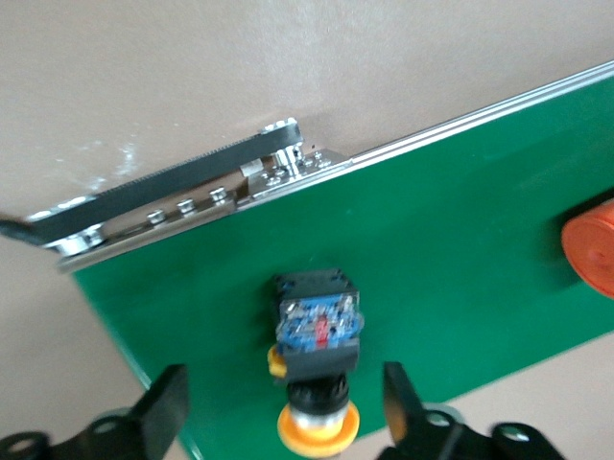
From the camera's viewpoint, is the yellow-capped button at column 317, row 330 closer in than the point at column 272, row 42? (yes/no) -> yes
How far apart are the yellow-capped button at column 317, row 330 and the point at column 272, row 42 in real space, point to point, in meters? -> That's roughly 0.156 m.
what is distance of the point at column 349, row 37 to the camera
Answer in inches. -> Around 8.3 in.
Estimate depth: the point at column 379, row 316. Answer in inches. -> That's 7.5 in.
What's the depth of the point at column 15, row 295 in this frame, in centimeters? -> Roughly 22.1 cm.
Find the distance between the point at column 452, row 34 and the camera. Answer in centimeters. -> About 22.0 cm from the camera.
